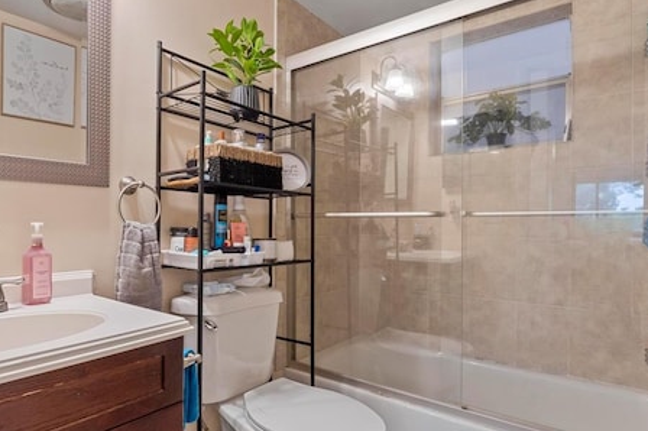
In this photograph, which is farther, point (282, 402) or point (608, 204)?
point (608, 204)

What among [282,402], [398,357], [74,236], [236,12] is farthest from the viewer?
[398,357]

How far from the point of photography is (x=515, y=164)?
208cm

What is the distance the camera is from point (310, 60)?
2032mm

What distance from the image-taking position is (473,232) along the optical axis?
2.13 metres

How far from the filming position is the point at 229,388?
4.48ft

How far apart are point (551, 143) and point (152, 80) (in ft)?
5.89

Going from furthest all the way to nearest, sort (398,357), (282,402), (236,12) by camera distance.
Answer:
(398,357) → (236,12) → (282,402)

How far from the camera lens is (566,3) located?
1.76 m

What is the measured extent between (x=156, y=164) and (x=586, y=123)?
73.5 inches

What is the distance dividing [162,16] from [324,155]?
3.31 ft

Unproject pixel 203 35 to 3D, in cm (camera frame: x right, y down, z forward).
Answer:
(-50, -73, 157)

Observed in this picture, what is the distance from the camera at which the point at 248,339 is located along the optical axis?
56.0 inches

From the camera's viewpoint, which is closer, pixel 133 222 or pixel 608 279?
pixel 133 222

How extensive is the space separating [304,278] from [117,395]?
1379 mm

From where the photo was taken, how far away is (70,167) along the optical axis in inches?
43.2

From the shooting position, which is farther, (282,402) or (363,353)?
(363,353)

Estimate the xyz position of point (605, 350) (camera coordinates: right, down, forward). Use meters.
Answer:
(1.21, 0.60, 1.87)

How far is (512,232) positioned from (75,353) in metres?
1.96

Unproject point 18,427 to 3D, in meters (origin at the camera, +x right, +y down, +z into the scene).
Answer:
(-0.50, 0.34, 0.57)

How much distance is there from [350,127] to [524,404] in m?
1.55

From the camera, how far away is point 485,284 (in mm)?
2121

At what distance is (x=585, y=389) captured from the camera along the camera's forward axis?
6.05 feet
